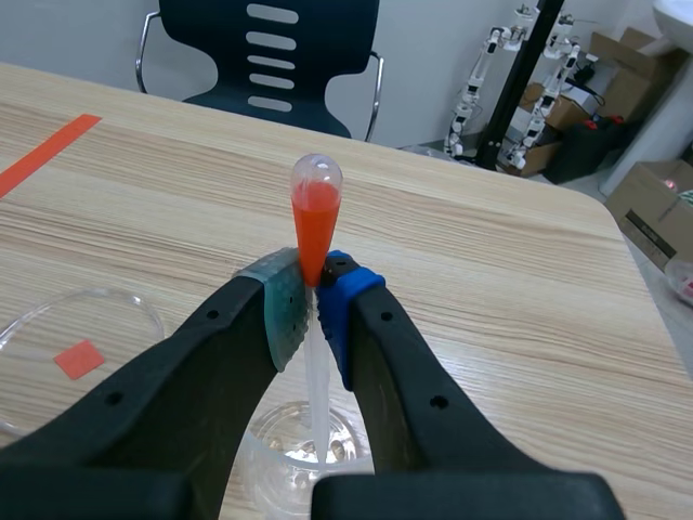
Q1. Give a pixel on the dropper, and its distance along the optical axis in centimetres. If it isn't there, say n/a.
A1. x=315, y=211, 8.8 cm

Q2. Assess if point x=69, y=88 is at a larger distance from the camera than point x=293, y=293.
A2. Yes

